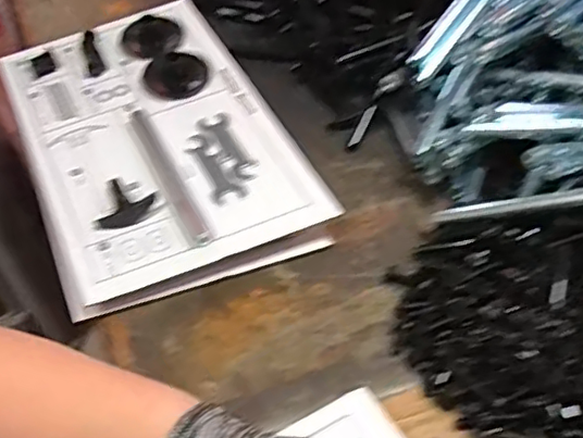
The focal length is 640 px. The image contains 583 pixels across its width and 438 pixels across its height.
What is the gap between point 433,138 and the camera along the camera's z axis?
1.988 feet

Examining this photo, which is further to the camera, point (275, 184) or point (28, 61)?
point (28, 61)

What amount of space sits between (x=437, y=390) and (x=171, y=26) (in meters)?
0.471

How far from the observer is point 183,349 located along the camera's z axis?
0.487 metres

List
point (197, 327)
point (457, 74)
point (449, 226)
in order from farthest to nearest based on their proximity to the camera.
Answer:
point (457, 74)
point (449, 226)
point (197, 327)

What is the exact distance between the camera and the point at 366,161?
654mm

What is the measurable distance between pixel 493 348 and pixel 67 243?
0.343 m

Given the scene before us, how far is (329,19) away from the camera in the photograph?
76.7 cm

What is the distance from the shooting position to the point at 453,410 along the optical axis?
47.0cm

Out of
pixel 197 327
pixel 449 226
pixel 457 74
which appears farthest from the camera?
pixel 457 74

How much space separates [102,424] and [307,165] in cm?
36.0

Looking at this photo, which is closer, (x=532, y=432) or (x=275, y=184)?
(x=532, y=432)

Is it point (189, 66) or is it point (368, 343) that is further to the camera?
point (189, 66)

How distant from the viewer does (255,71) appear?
30.46 inches

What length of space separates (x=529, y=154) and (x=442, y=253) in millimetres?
102

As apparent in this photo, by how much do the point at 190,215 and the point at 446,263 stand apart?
0.718 ft

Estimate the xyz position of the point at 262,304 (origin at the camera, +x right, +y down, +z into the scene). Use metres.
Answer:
(-0.025, 0.071, 0.520)

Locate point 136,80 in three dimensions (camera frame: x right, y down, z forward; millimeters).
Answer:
(-166, -144, 671)

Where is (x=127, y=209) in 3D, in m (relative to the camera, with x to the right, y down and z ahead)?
(-0.142, -0.008, 0.539)

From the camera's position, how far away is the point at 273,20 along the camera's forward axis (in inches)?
30.93

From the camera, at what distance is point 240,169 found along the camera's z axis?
1.916 ft

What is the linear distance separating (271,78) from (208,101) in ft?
0.443

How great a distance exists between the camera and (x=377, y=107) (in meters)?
0.670
